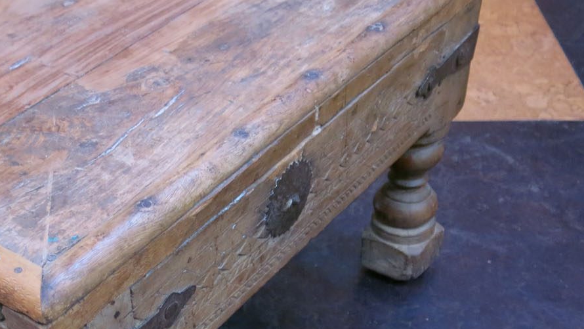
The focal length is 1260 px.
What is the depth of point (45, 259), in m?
0.960
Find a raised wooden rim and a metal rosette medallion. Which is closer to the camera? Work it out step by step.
Raised wooden rim: at (107, 246), depth ≈ 95.4 cm
Metal rosette medallion: at (289, 197), depth ≈ 111.8 cm
Compare the depths: 95.4 < 111.8
Closer to the camera: raised wooden rim
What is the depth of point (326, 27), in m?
1.162
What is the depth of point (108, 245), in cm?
95.5
